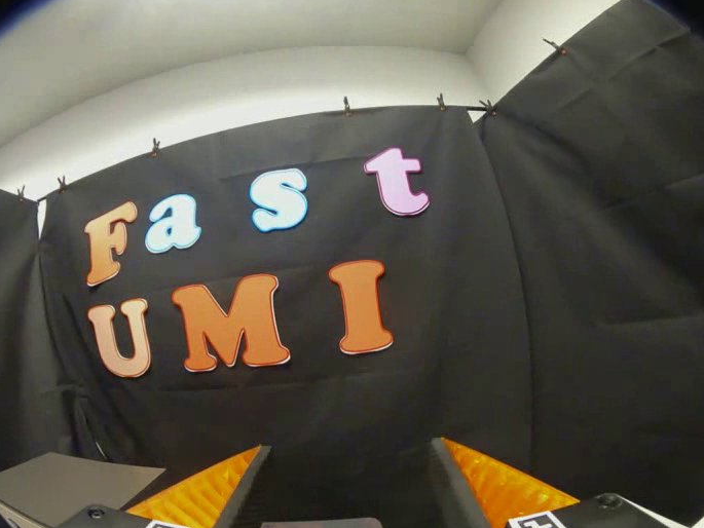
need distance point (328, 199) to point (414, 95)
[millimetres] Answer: Approx. 1486mm.
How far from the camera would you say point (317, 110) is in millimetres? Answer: Approx. 1322mm.
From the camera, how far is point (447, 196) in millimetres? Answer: Approx. 1114mm.
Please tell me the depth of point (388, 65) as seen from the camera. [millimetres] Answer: Approx. 2079mm.
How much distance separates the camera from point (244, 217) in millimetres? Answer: Approx. 1107mm.
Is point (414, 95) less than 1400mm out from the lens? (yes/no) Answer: No.
